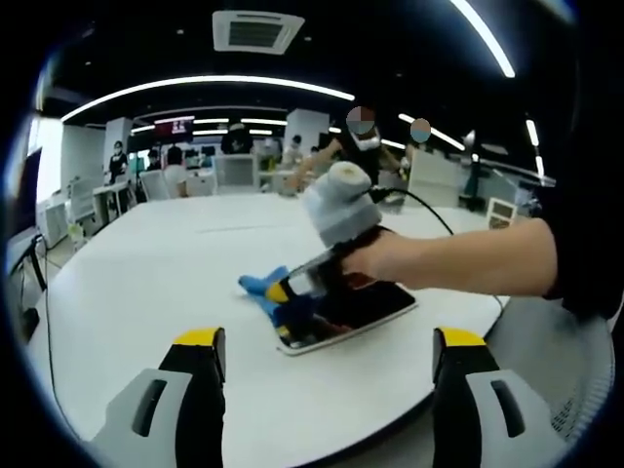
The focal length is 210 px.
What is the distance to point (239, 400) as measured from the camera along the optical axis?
141 mm

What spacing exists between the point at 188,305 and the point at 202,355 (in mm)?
236

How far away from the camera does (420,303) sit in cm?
31.5

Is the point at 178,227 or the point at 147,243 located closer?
the point at 147,243

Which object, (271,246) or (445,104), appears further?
(445,104)

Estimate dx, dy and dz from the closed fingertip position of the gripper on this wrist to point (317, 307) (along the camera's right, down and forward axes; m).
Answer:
(-0.007, 0.048, 0.160)

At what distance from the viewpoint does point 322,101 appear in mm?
4963

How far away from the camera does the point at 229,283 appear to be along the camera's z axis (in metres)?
0.32

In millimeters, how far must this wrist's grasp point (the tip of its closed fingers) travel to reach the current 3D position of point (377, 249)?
96

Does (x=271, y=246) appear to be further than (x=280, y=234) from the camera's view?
No

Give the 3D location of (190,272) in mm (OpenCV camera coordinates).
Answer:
(-253, 66, 333)

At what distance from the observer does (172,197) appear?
1.69 metres

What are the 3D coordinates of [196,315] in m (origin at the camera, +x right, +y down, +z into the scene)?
(-0.179, 0.109, 0.237)

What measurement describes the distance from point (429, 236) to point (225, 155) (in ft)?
5.76

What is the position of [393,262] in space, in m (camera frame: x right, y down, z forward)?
(0.063, 0.022, 0.180)

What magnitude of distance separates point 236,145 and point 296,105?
3.84 m

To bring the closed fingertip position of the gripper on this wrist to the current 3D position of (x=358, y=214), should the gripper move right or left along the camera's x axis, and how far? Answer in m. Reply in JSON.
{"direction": "right", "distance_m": 0.036}

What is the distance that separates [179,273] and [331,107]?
6106mm

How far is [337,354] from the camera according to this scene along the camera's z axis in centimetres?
21.5

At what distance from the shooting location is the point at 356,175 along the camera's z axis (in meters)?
0.19

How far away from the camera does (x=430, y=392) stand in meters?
0.16

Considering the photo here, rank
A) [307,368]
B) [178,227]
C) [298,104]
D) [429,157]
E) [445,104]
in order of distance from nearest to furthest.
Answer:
[307,368], [178,227], [429,157], [445,104], [298,104]

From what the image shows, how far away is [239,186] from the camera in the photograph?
1.82 meters

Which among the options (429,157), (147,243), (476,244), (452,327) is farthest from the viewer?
(429,157)

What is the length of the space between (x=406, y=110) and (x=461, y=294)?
5.18 meters

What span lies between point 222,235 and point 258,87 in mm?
5525

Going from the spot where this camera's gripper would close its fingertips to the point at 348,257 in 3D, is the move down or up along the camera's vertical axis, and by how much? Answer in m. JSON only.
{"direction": "up", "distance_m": 0.031}
